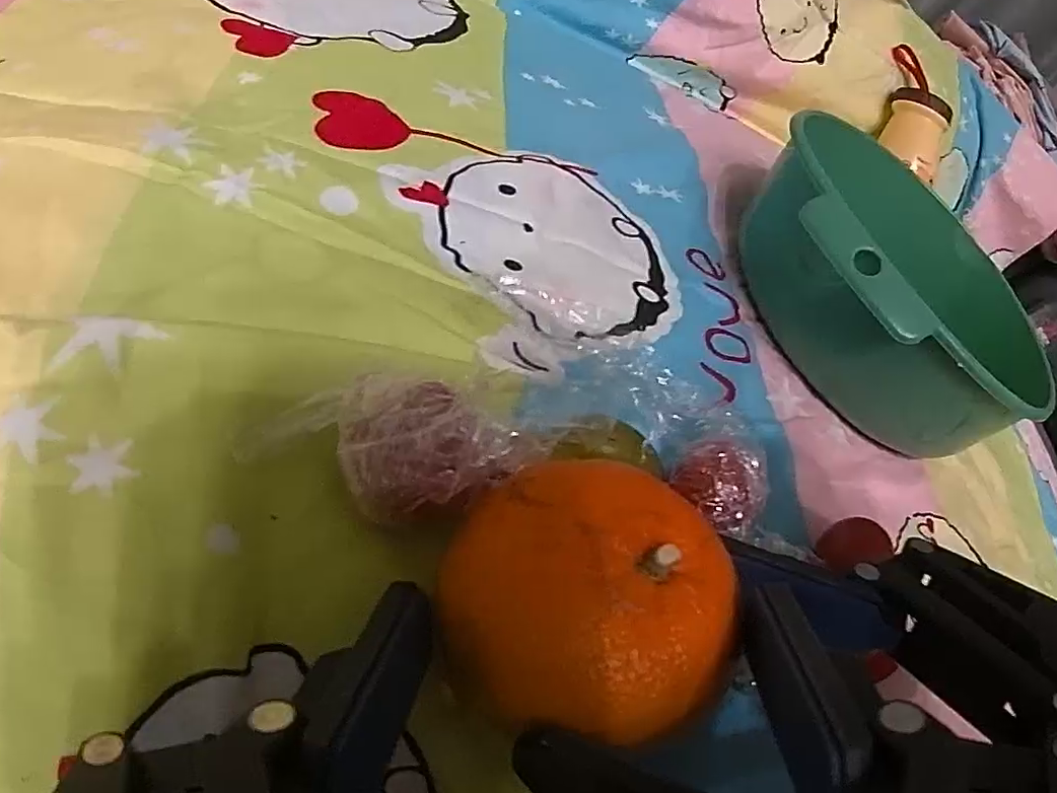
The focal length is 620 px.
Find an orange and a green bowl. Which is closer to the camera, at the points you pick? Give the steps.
Orange: at (586, 590), depth ≈ 10.3 cm
Green bowl: at (874, 288), depth ≈ 21.1 cm
Compare the depths: 10.3 < 21.1
Closer to the camera: orange
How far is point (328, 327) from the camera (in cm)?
15.0
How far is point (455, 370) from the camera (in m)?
0.167
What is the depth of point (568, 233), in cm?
23.3
